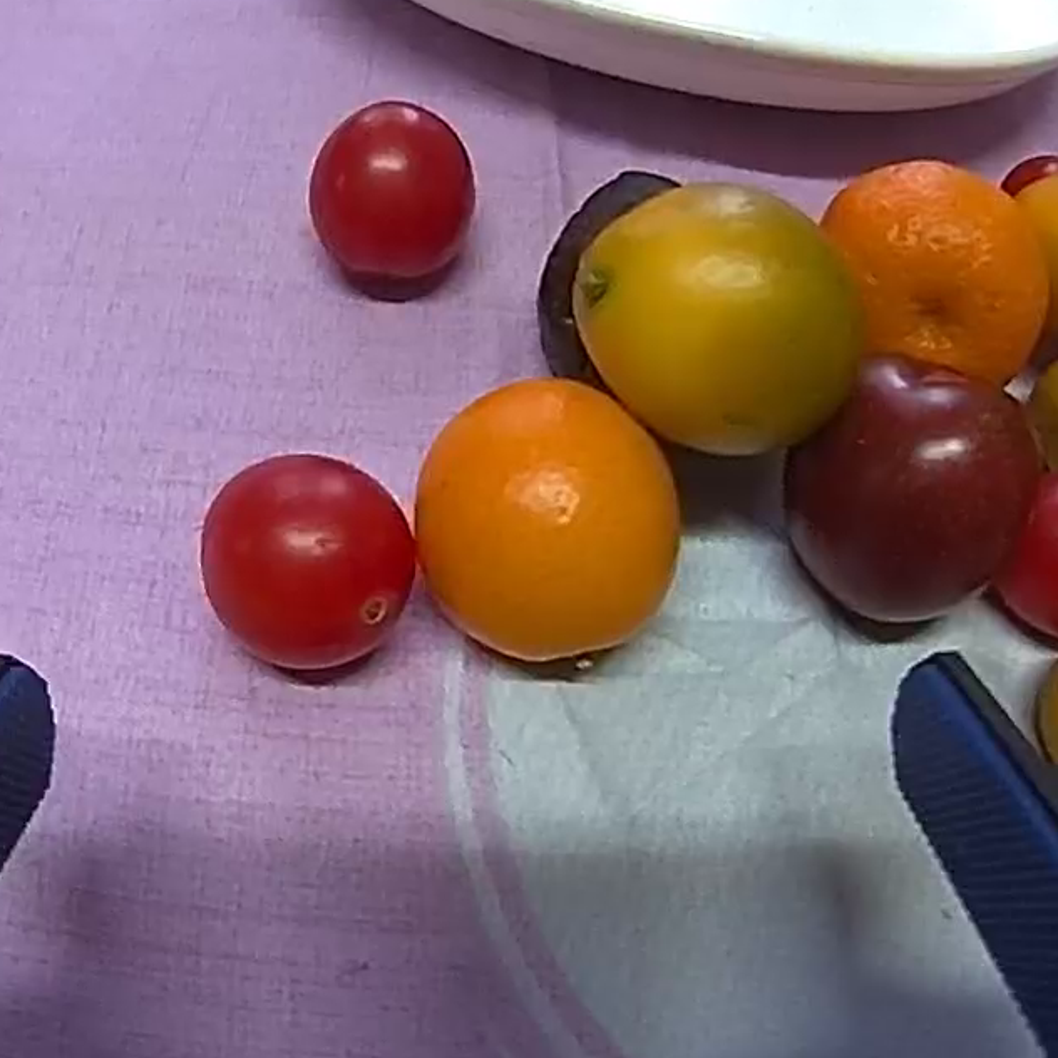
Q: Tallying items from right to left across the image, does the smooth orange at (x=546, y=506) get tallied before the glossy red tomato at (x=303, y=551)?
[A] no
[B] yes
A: [B]
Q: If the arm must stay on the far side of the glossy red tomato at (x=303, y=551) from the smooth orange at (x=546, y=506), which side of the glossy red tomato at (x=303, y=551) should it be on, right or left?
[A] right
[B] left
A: [B]
